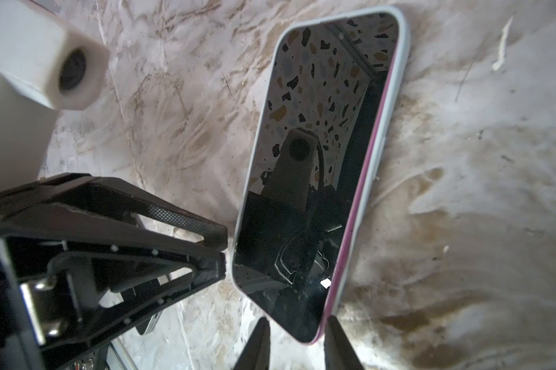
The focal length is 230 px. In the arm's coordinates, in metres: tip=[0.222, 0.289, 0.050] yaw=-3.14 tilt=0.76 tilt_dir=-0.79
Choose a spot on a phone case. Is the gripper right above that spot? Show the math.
Phone case: at (399, 59)
Where the gripper would land: (320, 309)
Error right in the image: about 0.039 m
Error up in the image: about 0.106 m
Image right, in the arm's axes = (cos(yaw), sin(yaw)) = (cos(-3.14), sin(-3.14)) = (-1.000, -0.002)
Image up, in the arm's axes = (-sin(yaw), cos(yaw)) = (0.002, -1.000)
Move = error right * image right + error up * image up = 0.039 * (-1.000, -0.002) + 0.106 * (0.002, -1.000) = (-0.039, -0.106) m
New position = tip + move = (0.222, 0.289) + (-0.039, -0.106) = (0.183, 0.183) m
Distance to move = sqrt((-0.039)^2 + (-0.106)^2) = 0.113 m
Lined up (within 0.02 m)? 0.113 >= 0.02, so no
